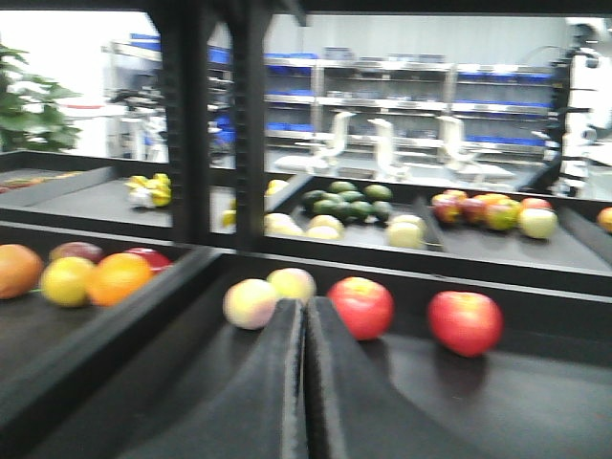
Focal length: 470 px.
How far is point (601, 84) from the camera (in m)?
2.032
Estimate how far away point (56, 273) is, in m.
0.753
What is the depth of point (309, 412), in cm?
10.7
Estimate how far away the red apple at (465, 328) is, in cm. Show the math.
Physical span ≈ 9.1 cm
Edge pixels: (465, 292), (465, 356)
Span in pixels = 356 − 292 = 64 px
Depth = focal length × physical span ÷ span in pixels = 470 × 9.1 ÷ 64 = 66.8 cm
